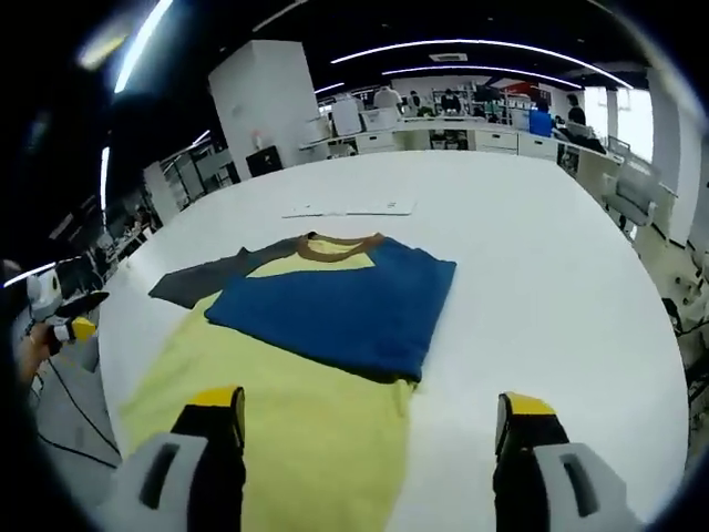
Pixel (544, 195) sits 35 centimetres from the camera.
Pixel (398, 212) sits 39 centimetres from the camera.
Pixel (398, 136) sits 200 centimetres from the camera.
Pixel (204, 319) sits 27 centimetres from the camera.
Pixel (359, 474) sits 12 centimetres from the camera.
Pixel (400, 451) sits 13 centimetres from the camera.
